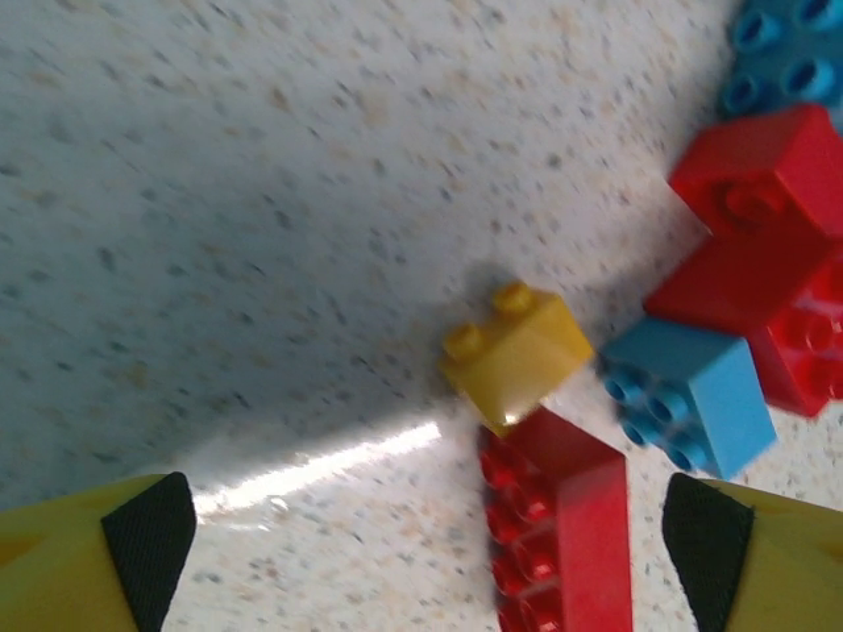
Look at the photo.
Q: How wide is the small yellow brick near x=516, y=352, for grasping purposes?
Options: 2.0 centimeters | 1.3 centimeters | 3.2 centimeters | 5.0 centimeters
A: 3.2 centimeters
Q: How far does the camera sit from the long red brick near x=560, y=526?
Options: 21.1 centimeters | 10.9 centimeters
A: 10.9 centimeters
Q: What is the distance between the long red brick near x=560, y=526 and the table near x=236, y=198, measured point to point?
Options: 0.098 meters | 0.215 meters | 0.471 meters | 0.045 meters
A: 0.098 meters
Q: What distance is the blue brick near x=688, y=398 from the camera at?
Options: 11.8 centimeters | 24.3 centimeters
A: 11.8 centimeters
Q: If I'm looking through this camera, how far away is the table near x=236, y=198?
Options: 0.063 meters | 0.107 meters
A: 0.107 meters
